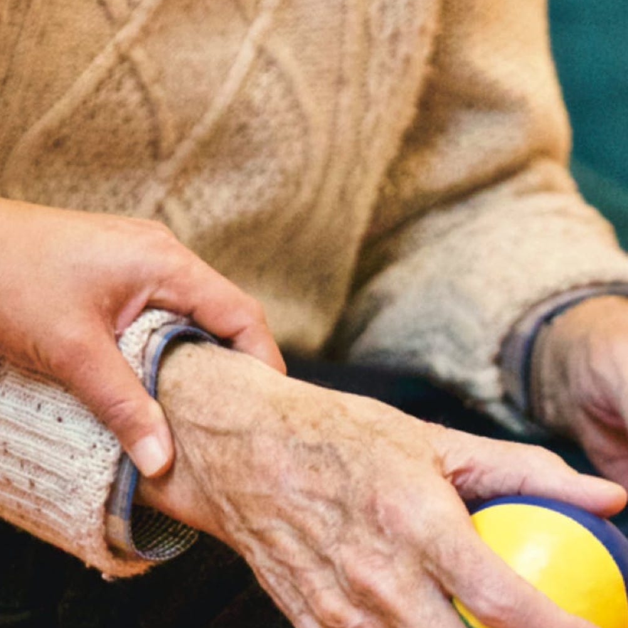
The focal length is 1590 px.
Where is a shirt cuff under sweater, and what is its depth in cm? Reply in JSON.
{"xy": [122, 505], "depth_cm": 55.1}
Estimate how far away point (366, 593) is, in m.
0.498
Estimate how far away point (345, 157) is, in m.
0.716
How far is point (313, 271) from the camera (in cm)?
75.9
